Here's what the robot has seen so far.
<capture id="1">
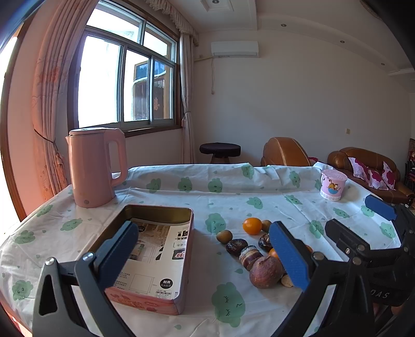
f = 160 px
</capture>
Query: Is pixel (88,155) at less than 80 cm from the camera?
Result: yes
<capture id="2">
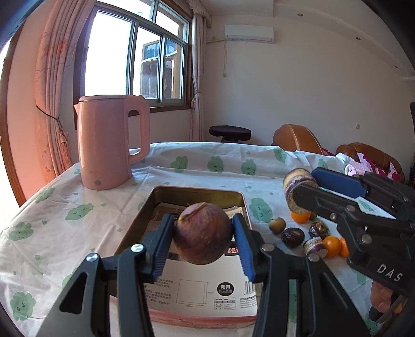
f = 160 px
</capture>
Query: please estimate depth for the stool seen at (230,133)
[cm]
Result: 200
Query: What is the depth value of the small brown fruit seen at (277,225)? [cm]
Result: 22
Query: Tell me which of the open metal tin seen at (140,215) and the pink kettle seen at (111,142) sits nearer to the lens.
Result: open metal tin
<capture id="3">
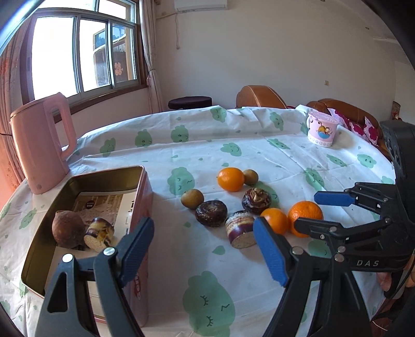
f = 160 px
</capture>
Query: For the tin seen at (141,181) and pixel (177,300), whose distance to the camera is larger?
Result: tin seen at (141,181)
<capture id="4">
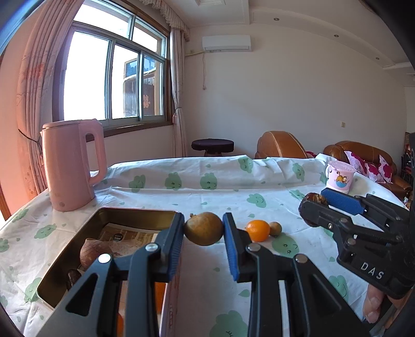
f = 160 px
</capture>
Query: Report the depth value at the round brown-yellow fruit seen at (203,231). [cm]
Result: 10
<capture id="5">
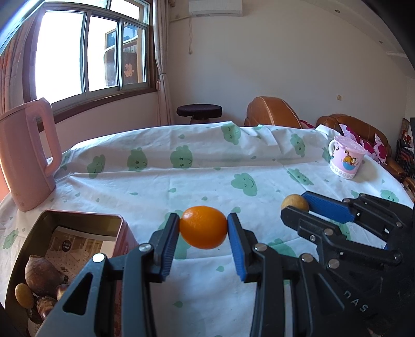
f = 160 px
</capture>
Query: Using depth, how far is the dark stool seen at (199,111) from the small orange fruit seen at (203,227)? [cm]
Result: 190
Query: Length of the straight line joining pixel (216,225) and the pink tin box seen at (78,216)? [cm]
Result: 16
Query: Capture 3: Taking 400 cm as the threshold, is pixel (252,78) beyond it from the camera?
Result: no
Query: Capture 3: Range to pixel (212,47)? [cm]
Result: 177
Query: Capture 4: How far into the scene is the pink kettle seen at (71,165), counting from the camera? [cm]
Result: 28
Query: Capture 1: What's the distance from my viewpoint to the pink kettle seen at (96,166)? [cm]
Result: 36
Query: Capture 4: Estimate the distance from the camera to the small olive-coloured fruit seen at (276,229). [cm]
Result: 23
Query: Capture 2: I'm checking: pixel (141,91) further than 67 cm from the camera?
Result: yes
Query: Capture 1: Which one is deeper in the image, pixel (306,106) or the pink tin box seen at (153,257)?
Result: pixel (306,106)
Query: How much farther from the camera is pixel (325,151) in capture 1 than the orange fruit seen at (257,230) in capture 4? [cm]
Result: 189
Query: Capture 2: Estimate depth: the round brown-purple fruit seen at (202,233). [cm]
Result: 10
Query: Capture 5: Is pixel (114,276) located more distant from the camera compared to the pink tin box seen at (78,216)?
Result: no
